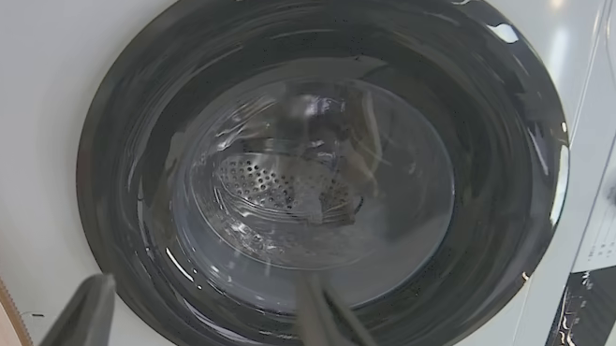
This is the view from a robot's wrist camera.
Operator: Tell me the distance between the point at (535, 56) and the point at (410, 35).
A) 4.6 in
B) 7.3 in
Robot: A) 4.6 in
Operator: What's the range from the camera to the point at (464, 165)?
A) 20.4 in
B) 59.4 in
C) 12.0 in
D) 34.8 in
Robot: A) 20.4 in
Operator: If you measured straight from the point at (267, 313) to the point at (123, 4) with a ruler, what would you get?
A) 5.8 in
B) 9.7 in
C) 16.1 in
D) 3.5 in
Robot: C) 16.1 in
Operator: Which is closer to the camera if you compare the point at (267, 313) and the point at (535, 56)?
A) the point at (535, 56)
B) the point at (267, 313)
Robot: A) the point at (535, 56)
